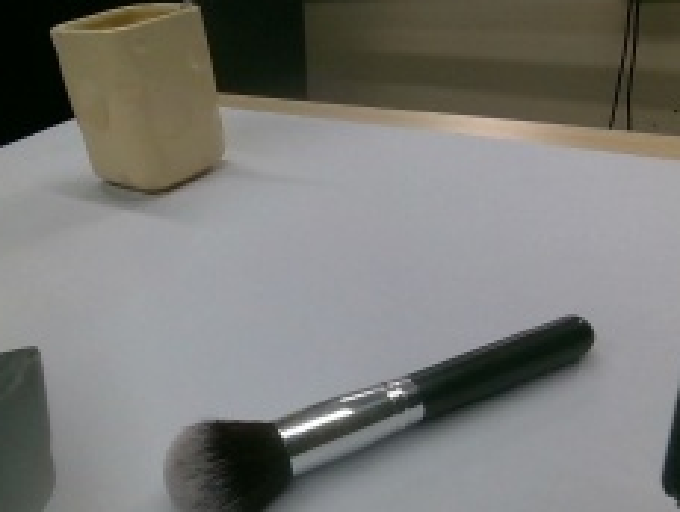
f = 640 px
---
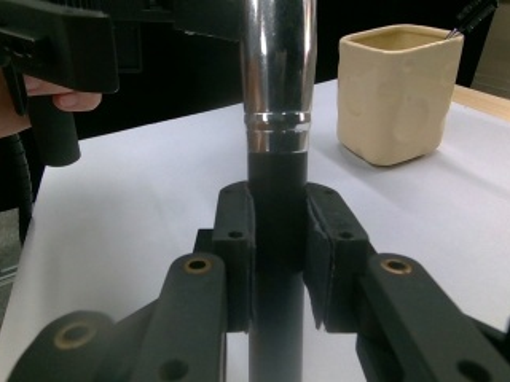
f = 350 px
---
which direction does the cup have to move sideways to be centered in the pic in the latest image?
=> Left
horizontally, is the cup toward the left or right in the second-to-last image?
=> Left
